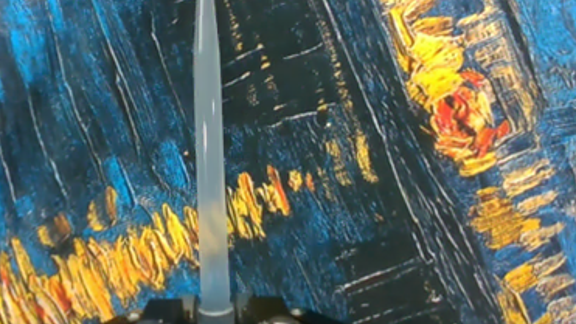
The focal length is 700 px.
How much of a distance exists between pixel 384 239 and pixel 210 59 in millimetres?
92

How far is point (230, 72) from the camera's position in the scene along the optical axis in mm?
251

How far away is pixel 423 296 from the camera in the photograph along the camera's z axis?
268 millimetres

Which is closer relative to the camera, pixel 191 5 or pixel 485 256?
pixel 191 5

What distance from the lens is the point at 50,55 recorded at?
0.25 m

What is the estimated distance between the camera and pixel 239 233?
0.26 m

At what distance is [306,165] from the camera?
0.26 metres

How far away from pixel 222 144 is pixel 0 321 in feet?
0.36

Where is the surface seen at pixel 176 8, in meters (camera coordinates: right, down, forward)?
(-0.040, -0.055, 0.245)

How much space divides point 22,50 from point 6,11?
15mm

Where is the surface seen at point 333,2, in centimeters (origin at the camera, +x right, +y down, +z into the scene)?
(1.6, -5.6, 24.6)

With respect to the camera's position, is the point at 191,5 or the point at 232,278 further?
the point at 232,278

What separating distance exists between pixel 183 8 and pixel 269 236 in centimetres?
9.0

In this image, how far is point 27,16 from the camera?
245 mm

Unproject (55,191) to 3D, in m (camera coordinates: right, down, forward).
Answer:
(-0.087, 0.011, 0.258)

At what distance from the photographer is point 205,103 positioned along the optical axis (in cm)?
25.0

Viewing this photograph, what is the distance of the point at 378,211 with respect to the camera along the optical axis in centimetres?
26.2

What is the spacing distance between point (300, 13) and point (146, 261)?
0.358 ft

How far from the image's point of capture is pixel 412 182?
26.0cm

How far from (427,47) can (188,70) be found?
0.278ft
